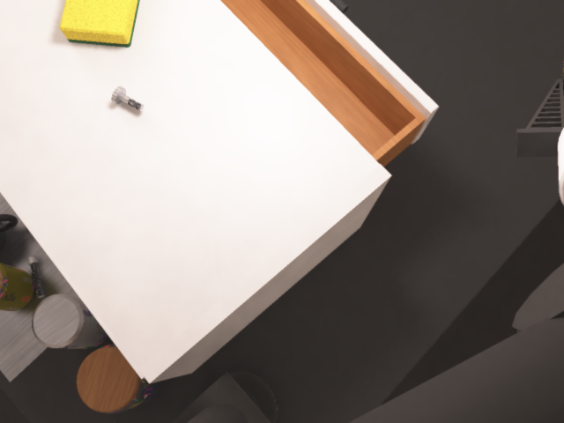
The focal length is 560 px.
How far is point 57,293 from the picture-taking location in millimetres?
811

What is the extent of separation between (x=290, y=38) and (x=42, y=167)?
36.2cm

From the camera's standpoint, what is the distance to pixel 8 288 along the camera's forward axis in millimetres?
731

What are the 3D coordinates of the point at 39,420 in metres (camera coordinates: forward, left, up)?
(0.770, 0.339, -0.292)

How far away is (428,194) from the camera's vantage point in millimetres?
843

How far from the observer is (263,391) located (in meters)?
0.745

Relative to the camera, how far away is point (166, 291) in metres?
0.559

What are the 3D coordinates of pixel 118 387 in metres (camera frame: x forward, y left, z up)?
(0.652, 0.192, -0.206)

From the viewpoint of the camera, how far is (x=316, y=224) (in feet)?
1.883

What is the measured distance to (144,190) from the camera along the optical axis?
0.584 m

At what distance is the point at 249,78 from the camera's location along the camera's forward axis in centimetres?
61.3

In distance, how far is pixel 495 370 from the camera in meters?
0.214

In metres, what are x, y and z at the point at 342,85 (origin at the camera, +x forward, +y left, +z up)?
(0.735, -0.078, 0.163)

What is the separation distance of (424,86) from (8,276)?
66.4 cm

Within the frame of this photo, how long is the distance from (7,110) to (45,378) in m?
0.392

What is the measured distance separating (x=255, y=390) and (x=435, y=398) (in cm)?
57.4

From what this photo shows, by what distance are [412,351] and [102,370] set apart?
1.360ft
